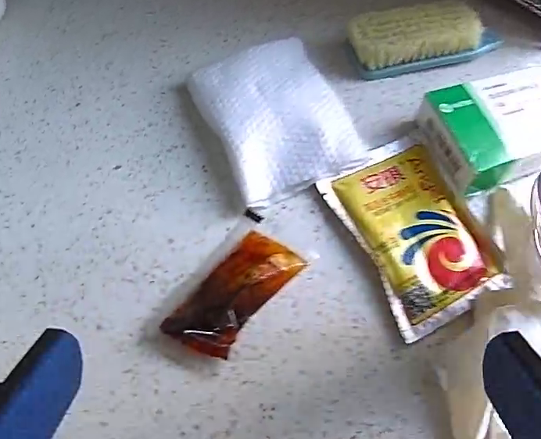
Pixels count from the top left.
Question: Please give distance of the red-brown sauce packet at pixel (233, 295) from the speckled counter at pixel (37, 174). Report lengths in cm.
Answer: 13.7 centimetres

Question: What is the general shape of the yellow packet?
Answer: The yellow packet is flat and rectangular.

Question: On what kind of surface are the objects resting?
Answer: They are resting on a pale, speckled surface.

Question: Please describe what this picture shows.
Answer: The picture shows a small clear sachet of reddish-brown contents, a folded white cloth or paper towel, a yellow packet, a green and white box and a brush on a pale speckled surface, with two dark gripper tips at the lower corners.

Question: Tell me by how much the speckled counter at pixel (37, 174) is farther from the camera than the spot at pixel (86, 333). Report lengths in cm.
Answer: 3.4 centimetres

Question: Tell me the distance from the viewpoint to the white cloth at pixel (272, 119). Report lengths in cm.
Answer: 25.3 centimetres

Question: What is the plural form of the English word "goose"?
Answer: Geese

